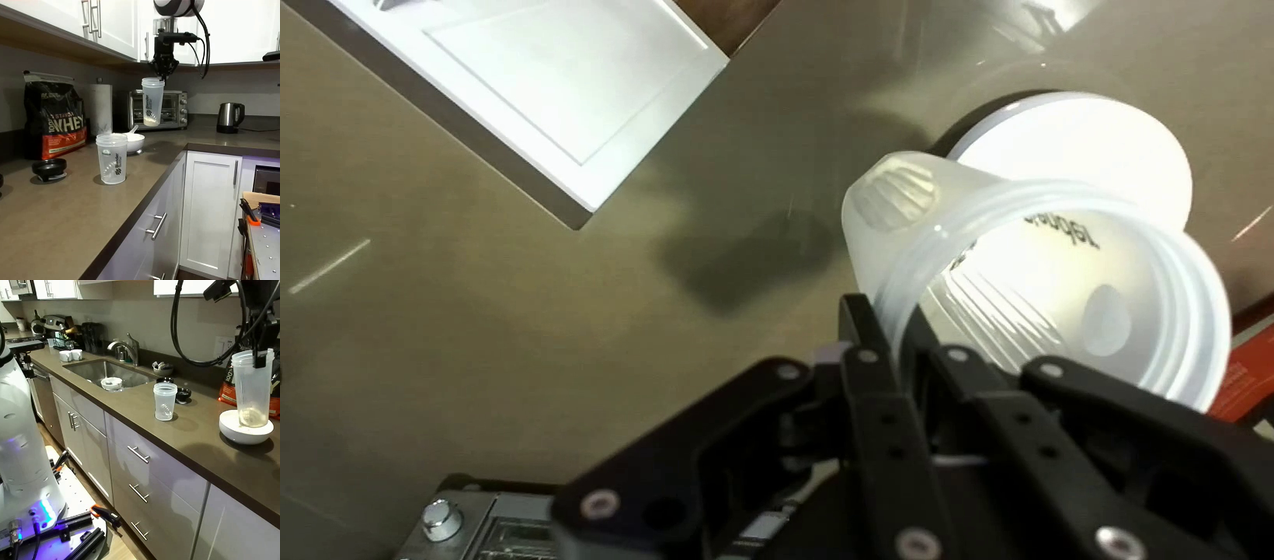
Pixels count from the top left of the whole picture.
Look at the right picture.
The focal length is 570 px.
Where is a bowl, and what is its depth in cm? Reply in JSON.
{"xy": [1088, 139], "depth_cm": 35.3}
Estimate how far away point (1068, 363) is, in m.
0.12
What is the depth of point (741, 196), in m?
0.46
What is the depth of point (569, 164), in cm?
54.1
